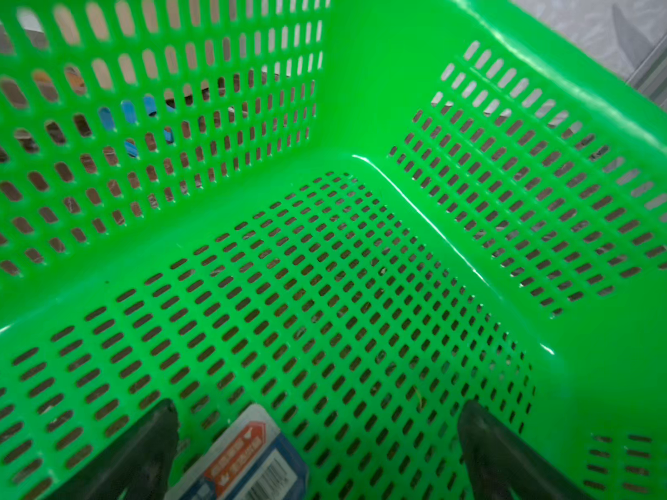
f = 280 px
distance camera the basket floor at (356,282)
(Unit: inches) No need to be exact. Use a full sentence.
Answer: The z-distance from the camera to the basket floor at (356,282) is 7 inches.
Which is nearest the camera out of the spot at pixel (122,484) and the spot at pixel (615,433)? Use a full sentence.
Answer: Checking the spot at pixel (122,484) against the spot at pixel (615,433), the one with less depth is the spot at pixel (122,484).
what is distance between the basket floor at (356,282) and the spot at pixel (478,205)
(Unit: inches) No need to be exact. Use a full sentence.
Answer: The distance of the basket floor at (356,282) from the spot at pixel (478,205) is about 4 inches.
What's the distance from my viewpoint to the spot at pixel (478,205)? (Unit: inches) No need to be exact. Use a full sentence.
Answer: The spot at pixel (478,205) lies at roughly 8 inches from the camera.
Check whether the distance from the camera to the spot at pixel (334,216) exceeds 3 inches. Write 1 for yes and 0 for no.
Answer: 1
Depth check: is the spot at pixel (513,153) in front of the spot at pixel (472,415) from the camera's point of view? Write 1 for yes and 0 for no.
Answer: 0
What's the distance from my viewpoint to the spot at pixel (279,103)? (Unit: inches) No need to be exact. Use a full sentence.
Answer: Measured from the camera, the spot at pixel (279,103) is 7 inches away.
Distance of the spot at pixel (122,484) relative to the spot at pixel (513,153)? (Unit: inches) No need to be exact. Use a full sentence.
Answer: In the real scene, the spot at pixel (513,153) and the spot at pixel (122,484) are separated by 9 inches, point to point.
